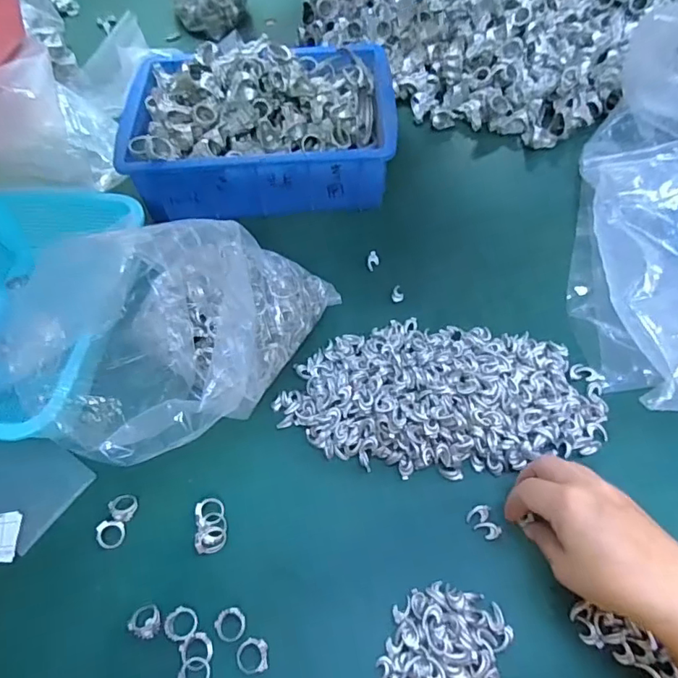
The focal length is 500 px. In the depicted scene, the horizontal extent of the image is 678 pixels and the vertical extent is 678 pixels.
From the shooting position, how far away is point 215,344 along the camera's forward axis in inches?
16.74

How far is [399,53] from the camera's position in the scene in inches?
27.30

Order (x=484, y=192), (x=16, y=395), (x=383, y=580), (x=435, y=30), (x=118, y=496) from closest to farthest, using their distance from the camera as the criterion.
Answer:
(x=383, y=580), (x=118, y=496), (x=16, y=395), (x=484, y=192), (x=435, y=30)

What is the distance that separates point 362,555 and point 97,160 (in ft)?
1.628

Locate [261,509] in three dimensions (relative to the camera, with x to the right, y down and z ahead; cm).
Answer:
(-6.3, 14.0, 40.6)

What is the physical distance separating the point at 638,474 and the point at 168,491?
38.8cm

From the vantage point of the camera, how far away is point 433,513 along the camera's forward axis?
39.9 cm

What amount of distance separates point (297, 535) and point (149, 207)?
39.6 centimetres

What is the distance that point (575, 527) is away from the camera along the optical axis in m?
0.308

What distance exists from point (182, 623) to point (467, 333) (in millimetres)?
345

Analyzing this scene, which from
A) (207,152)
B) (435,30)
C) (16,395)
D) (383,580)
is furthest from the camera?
(435,30)

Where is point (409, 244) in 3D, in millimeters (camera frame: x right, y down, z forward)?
(78, -103, 562)

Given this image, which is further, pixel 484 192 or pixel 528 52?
pixel 528 52

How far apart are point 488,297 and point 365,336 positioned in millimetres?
139

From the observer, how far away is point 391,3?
765 mm

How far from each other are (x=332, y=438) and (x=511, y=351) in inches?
7.14

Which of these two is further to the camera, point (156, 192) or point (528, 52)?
point (528, 52)

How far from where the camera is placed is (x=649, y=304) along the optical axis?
0.454 metres

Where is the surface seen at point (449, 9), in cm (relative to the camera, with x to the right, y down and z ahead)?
(15.3, -45.2, 72.6)

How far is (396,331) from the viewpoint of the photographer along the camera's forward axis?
491 millimetres

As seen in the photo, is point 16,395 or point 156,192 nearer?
point 16,395

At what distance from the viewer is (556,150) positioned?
0.645 meters

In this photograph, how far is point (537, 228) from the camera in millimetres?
576
